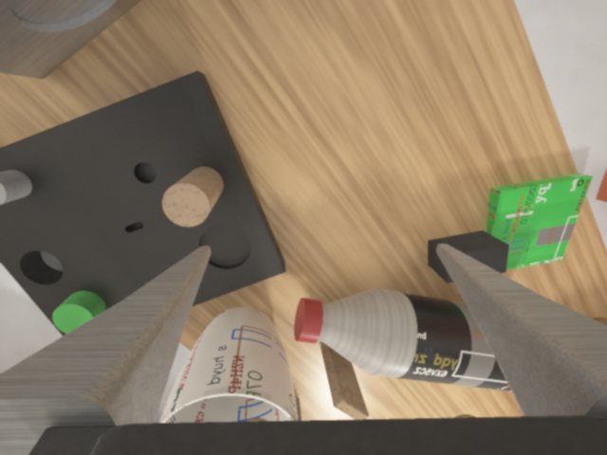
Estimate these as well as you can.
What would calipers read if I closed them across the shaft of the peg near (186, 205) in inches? About 0.8 in
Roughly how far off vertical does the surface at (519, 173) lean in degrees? About 90 degrees
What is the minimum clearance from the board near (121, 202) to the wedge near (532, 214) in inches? About 6.4 in
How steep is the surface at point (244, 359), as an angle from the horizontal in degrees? About 88 degrees
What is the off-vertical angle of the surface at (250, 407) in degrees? About 8 degrees
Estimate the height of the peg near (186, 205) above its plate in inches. About 1.8 in
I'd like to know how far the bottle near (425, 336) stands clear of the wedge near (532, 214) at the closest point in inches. About 1.0 in
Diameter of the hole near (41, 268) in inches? About 1.0 in
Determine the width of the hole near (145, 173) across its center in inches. About 0.5 in
